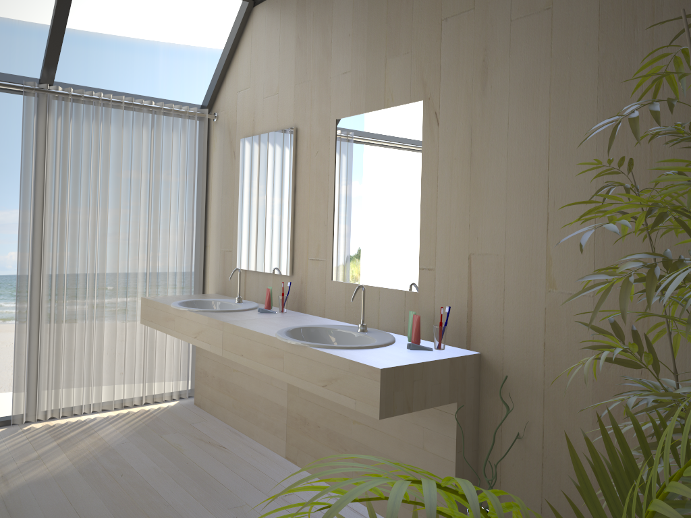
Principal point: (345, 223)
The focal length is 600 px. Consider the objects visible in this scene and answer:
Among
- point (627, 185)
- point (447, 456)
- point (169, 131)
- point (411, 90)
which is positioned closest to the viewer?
point (627, 185)

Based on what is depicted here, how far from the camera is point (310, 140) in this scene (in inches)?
134

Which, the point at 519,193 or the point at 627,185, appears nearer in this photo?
the point at 627,185

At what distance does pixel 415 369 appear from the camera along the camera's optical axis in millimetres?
2162

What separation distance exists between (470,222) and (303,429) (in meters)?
1.47

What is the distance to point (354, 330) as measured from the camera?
279 cm

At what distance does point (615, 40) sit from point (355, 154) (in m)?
1.39

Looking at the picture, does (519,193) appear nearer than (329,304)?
Yes

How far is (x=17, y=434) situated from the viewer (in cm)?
352

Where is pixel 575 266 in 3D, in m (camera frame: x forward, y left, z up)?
(2.07, -0.80, -0.15)

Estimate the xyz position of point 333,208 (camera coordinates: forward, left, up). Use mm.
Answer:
(3199, 67, 81)

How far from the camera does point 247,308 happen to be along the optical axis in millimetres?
3437

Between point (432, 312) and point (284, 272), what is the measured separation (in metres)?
1.19

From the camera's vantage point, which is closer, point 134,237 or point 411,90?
point 411,90

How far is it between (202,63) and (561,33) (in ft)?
42.9

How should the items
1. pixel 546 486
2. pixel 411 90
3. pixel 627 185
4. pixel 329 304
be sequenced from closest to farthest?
1. pixel 627 185
2. pixel 546 486
3. pixel 411 90
4. pixel 329 304

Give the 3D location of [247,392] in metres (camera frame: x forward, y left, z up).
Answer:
(3.60, 0.59, -1.02)

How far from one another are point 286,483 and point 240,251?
1.55 m

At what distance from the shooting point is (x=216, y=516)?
2.57 meters

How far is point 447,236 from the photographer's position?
2.55m

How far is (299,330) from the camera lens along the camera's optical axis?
2.82 m

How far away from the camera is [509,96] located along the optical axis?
2.32m

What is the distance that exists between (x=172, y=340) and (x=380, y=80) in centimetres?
240
